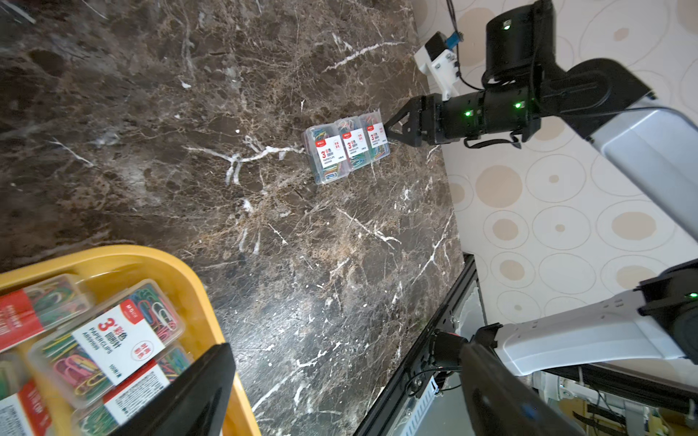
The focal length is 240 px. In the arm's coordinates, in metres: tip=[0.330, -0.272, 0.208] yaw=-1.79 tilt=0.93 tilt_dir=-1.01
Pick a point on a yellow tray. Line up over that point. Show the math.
Yellow tray: pixel (117, 273)
Where the gripper would land: (206, 295)
Gap right in the picture ~ -0.066 m
Gap up in the picture ~ 0.023 m
Picture right, in the arm's axes = (cos(yaw), sin(yaw)) = (cos(-1.79), sin(-1.79)) = (-0.217, -0.976)
Picture up, in the arm's axes = (-sin(yaw), cos(yaw)) = (0.976, -0.217)
Move = gap right * picture right + gap up * picture up = -0.066 * (-0.217, -0.976) + 0.023 * (0.976, -0.217) = (0.037, 0.059) m
Target = tip + move = (0.330, -0.272) + (0.037, 0.059) = (0.367, -0.213) m
Length of the move = sqrt(0.037**2 + 0.059**2) = 0.070 m
Already lined up (within 0.02 m)? 0.070 >= 0.02, so no
